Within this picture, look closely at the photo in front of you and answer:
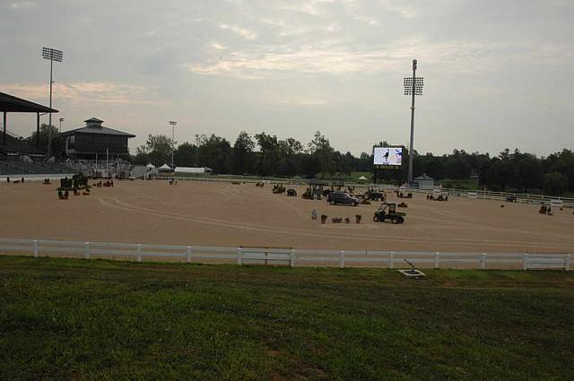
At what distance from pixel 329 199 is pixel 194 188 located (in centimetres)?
2715

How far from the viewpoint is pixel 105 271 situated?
14.5 metres

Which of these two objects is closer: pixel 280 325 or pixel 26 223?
pixel 280 325

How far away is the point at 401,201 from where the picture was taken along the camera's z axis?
57969mm

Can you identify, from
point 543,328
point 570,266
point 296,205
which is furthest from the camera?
point 296,205

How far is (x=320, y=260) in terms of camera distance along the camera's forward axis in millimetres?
17328

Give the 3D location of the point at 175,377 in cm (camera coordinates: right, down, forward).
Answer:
(-140, 235, 589)

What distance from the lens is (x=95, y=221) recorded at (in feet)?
90.3

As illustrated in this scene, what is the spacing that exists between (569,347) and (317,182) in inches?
2597

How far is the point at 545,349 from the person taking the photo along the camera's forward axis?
9078 mm

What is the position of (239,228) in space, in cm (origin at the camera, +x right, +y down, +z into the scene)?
(-276, 221, 2759)

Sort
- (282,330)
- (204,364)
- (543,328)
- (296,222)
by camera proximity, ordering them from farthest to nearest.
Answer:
(296,222) > (543,328) > (282,330) > (204,364)

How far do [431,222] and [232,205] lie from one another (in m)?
17.5

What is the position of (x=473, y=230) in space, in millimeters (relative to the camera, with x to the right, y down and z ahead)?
(12147, 2634, 30672)

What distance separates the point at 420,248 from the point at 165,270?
41.5 feet

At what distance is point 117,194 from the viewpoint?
1964 inches

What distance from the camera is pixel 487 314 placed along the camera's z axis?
11.0 m

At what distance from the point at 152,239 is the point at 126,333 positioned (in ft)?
50.9

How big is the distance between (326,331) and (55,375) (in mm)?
4168

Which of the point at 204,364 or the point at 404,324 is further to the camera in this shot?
the point at 404,324

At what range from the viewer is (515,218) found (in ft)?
135

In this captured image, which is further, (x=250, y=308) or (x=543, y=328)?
(x=543, y=328)

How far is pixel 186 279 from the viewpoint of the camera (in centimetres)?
1270
